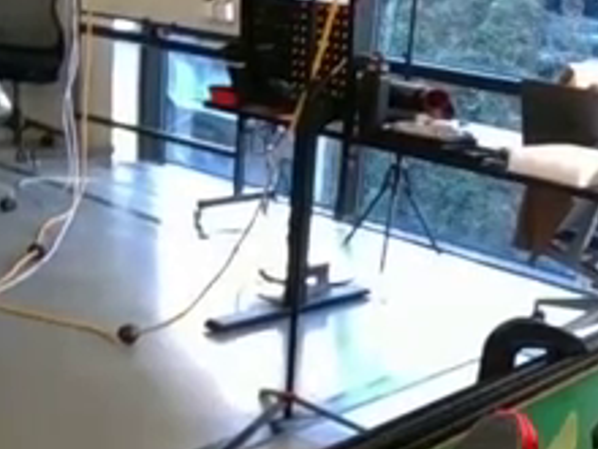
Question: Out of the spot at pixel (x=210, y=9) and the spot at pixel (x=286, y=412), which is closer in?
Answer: The spot at pixel (x=286, y=412)

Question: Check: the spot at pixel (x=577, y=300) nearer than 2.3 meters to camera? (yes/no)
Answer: No

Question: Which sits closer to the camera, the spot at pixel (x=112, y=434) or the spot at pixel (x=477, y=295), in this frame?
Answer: The spot at pixel (x=112, y=434)

